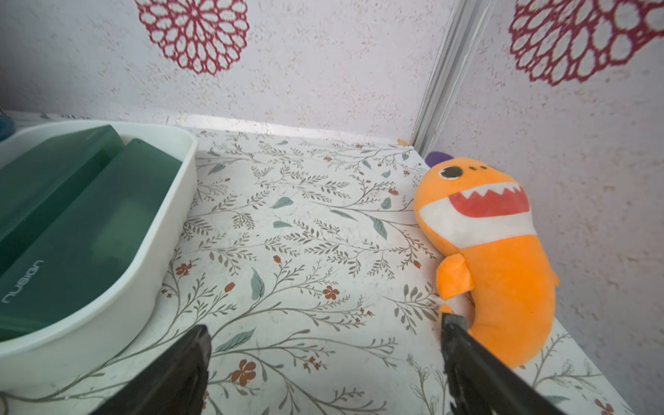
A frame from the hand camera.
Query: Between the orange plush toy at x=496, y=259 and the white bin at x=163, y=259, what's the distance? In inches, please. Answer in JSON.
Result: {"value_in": 11.3}
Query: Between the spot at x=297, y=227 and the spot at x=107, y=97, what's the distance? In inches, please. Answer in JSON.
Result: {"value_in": 17.6}
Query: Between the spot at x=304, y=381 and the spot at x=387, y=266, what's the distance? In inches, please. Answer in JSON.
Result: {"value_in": 5.4}
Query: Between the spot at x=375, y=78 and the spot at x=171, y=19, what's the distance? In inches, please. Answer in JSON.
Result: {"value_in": 14.7}
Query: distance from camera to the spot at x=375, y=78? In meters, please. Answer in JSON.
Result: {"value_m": 0.491}
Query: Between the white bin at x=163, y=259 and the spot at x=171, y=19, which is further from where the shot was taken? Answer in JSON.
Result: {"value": "spot at x=171, y=19"}
